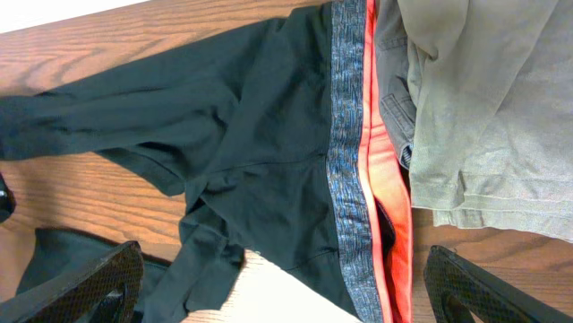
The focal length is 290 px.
How far do I need to slide sideways to line up with the black cloth seen at (206, 116)? Report lengths in m. Reply in plain English.

About 0.105 metres to the left, I think.

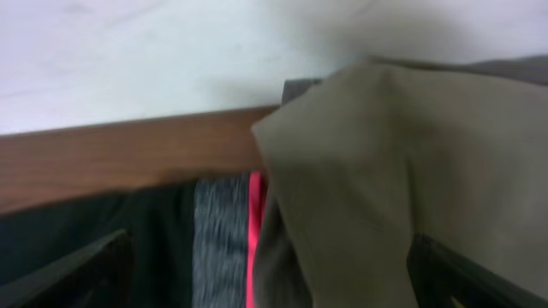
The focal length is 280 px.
How far do I need to slide sideways to line up with the black cloth seen at (44, 232)? Report lengths in m. Reply in plain English.

About 0.177 metres to the left, I think.

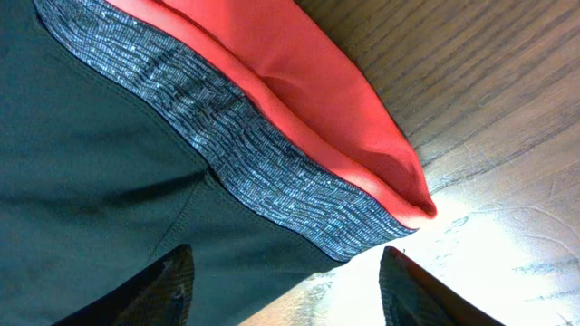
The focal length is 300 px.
How far do I need to slide sideways to line up with the black cloth seen at (113, 195)? Report lengths in m. Reply in plain English.

About 0.096 metres to the left, I think.

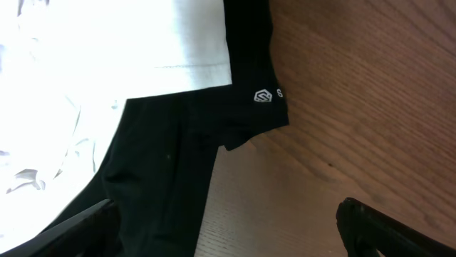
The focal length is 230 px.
How far do I need to slide sideways to line up with the black cloth seen at (152, 175)? Report lengths in m. Reply in plain English.

About 0.078 metres to the left, I think.

